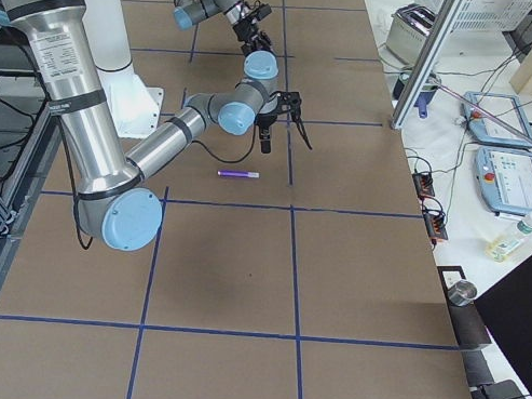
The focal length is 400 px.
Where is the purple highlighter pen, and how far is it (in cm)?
(221, 172), 131.5 cm
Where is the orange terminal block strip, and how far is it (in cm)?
(434, 221), 129.5 cm
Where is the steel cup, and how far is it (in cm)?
(462, 293), 108.4 cm
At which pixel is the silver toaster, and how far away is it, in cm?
(410, 26), 174.5 cm
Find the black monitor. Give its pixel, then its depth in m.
(523, 311), 0.857 m
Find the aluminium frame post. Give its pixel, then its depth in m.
(437, 49), 1.169 m
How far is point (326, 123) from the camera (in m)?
1.459
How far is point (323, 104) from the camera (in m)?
1.521
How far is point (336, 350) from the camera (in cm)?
98.7
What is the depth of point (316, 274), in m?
1.111
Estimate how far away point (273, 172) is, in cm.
132.1
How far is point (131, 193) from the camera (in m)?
0.679
